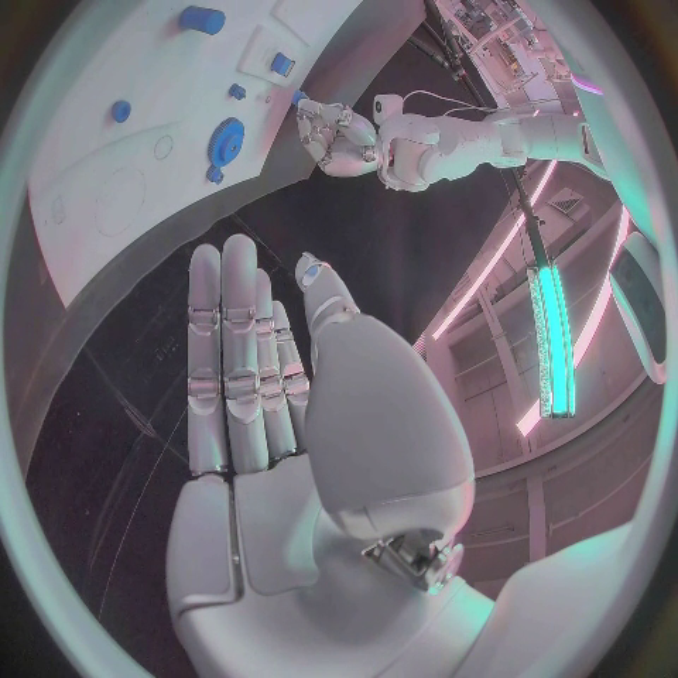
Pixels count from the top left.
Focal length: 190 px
Question: Is the separation between the surface at (404, 307) and the camera under 0.6 m?
Answer: No.

Question: Need depth of the surface at (455, 339) from the camera. Roughly is fine. Tell me briefly.
Answer: It's about 2.7 m away.

Question: Camera distance of the surface at (382, 273)? Roughly is fine. Tell me briefly.
Answer: Its depth is about 1.2 m.

Question: Give an estimate of the distance between the surface at (455, 339) and the surface at (404, 307). Roughly is fine. Tell me briefly.
Answer: 2.1 m or so.

Question: Give me the depth of the surface at (492, 373). Roughly is fine. Tell me briefly.
Answer: That's 2.2 m.

